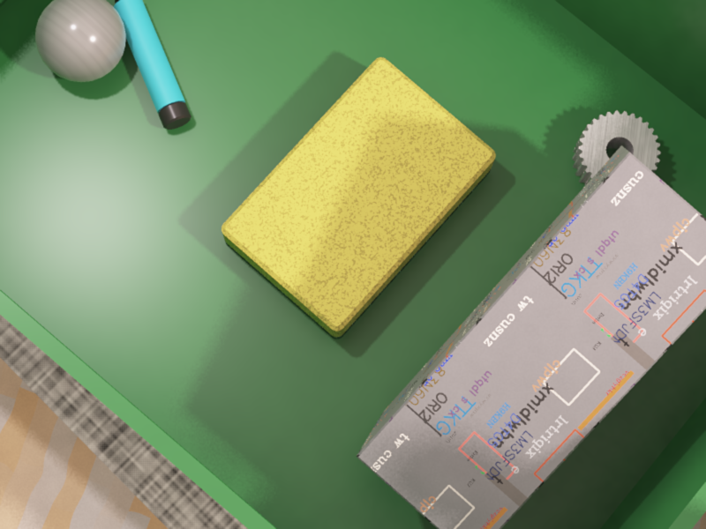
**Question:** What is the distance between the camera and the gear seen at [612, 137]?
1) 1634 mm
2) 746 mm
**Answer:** 2

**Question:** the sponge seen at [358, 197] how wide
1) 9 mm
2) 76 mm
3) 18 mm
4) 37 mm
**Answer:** 2

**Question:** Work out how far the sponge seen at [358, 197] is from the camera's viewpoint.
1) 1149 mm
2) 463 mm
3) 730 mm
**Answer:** 3

